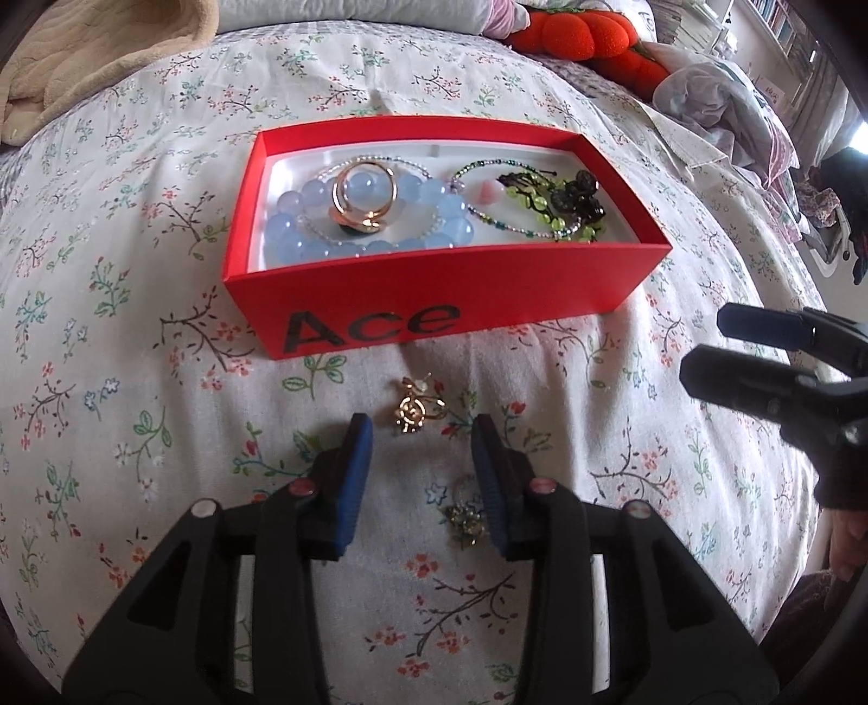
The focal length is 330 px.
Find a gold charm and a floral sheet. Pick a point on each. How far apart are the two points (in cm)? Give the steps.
Gold charm: pixel (411, 412), depth ≈ 13.1 cm
Floral sheet: pixel (142, 402), depth ≈ 10.5 cm
Gap across the image ≈ 11.6 cm
Depth gap = 13.1 − 10.5 = 2.6 cm
Total distance = √(gap across the image² + depth gap²) = √(11.6² + 2.6²) = 11.9 cm
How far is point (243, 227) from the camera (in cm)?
9.9
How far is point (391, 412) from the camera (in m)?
0.129
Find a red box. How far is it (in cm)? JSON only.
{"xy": [339, 304], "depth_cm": 10.8}
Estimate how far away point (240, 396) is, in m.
0.117
